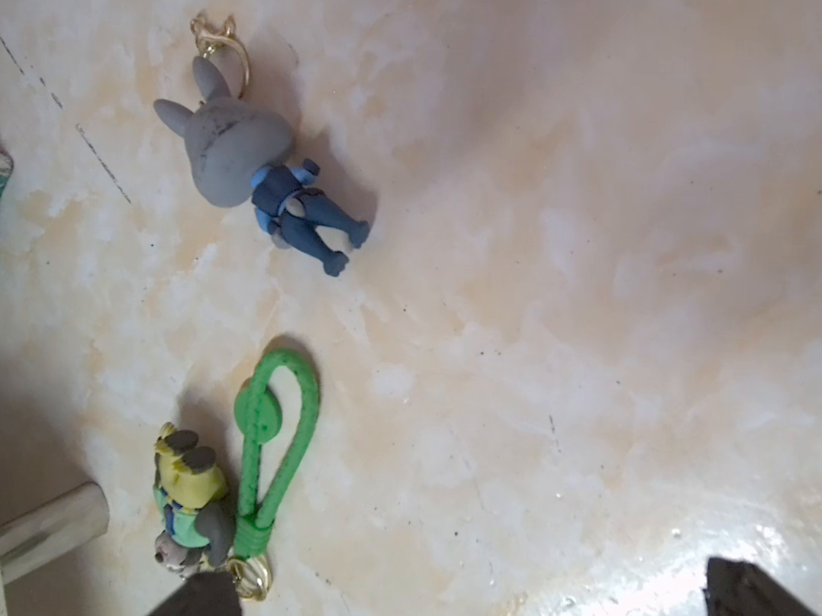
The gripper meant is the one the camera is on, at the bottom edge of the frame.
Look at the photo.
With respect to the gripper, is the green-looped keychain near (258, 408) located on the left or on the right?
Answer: Easy: left.
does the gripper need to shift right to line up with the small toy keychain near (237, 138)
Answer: No
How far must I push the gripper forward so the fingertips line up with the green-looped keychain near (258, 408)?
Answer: 10.5 centimetres along the approach axis.
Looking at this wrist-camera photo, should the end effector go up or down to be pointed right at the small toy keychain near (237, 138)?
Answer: Move the hand up.
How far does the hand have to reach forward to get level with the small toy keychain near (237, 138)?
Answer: 10.1 centimetres from the fingertips.
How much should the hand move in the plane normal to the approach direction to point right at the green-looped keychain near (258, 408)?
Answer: Move 8.6 centimetres to the left and 3.4 centimetres down.
